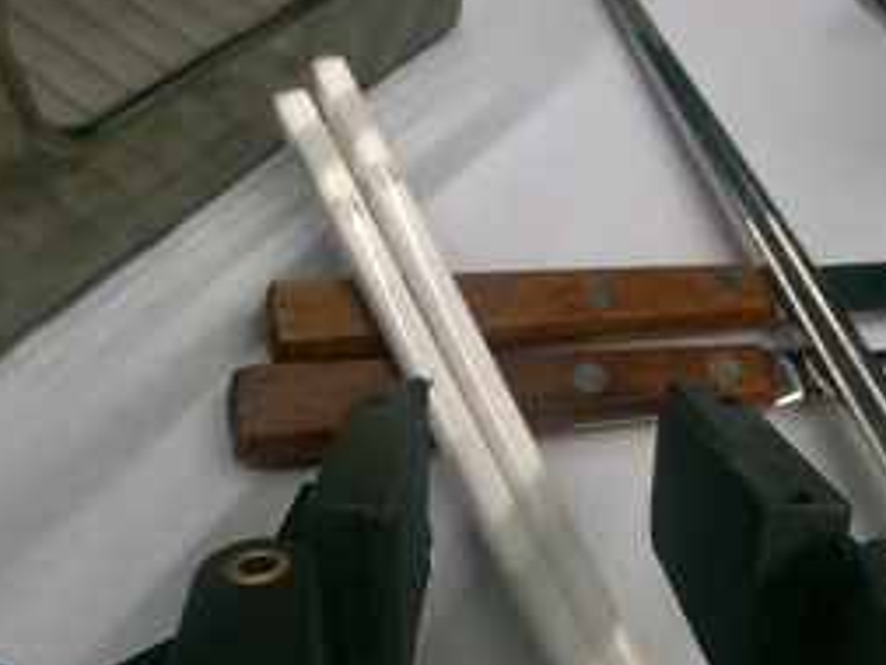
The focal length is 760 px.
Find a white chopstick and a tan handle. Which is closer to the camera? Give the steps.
White chopstick: pixel (485, 435), depth ≈ 10.6 cm
Tan handle: pixel (544, 306), depth ≈ 14.0 cm
Compare the depths: 10.6 < 14.0
Closer: white chopstick
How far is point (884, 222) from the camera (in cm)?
18.2
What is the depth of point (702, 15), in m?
0.214
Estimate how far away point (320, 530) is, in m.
0.070
